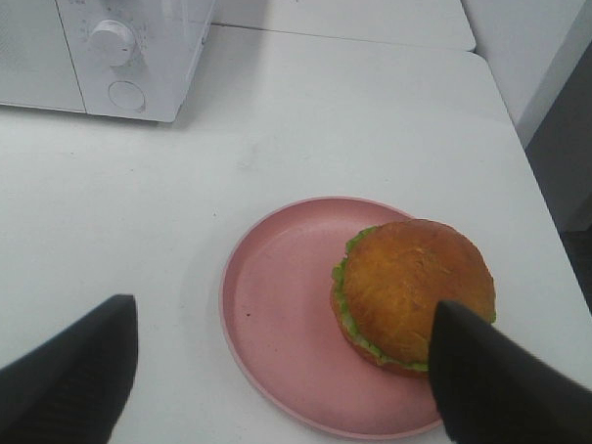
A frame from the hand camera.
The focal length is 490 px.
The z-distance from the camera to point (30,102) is 50 cm.
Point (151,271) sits 41 cm from the camera.
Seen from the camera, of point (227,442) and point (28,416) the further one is point (227,442).
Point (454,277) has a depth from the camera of 31 cm.
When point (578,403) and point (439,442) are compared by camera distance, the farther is point (439,442).
